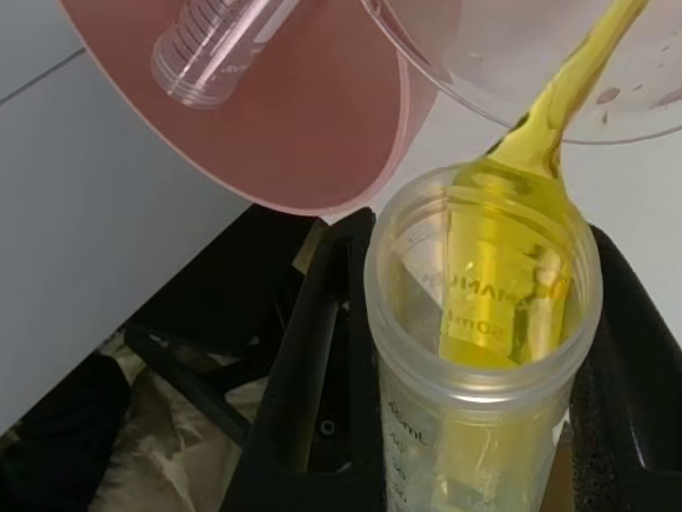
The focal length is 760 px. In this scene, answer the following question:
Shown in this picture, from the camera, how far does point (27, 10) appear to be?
38.1cm

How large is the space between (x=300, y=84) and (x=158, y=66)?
0.051m

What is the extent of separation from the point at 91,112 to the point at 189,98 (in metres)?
0.241

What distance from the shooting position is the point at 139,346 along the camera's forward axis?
1.029m

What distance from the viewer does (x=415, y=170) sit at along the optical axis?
338mm

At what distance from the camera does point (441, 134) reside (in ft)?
1.028

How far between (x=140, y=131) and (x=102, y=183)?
4.5 centimetres

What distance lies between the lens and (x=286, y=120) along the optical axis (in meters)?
0.282

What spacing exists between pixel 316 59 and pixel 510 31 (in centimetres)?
7.4

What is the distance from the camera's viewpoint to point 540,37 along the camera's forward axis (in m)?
0.250

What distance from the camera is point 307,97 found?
28.4 cm

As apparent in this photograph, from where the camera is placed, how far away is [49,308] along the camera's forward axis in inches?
24.05

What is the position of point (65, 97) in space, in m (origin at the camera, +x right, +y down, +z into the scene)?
(-0.158, -0.092, 0.453)

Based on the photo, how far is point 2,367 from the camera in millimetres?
605

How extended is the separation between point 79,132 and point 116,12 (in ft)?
0.740

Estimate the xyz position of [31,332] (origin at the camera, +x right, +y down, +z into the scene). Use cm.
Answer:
(-23.8, 5.9, 60.6)

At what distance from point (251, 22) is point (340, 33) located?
46mm

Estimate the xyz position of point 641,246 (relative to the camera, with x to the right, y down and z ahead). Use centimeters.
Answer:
(11.4, -0.4, 28.0)
